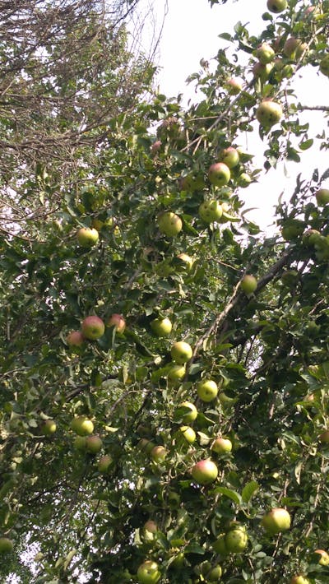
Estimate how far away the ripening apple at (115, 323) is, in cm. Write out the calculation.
Endpoints: (117, 313), (117, 333)
Real size ≈ 7.4 cm
Size in pixels = 333 - 313 = 20 px
Focal length ≈ 580 px
Depth = focal length · real size / size in pixels = 580 · 7.4 / 20 = 214.6 cm
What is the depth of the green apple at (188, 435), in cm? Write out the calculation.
Endpoints: (184, 426), (192, 444)
Real size ≈ 7.1 cm
Size in pixels = √((192 - 184)² + (444 - 426)²) = 20 px
Depth = focal length · real size / size in pixels = 580 · 7.1 / 20 = 205.9 cm
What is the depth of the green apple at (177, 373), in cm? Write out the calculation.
Endpoints: (168, 373), (185, 373)
Real size ≈ 6.7 cm
Size in pixels = 185 - 168 = 17 px
Depth = focal length · real size / size in pixels = 580 · 6.7 / 17 = 228.6 cm
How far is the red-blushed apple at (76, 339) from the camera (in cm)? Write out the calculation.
Endpoints: (66, 338), (84, 338)
Real size ≈ 6.8 cm
Size in pixels = 84 - 66 = 18 px
Depth = focal length · real size / size in pixels = 580 · 6.8 / 18 = 219.1 cm
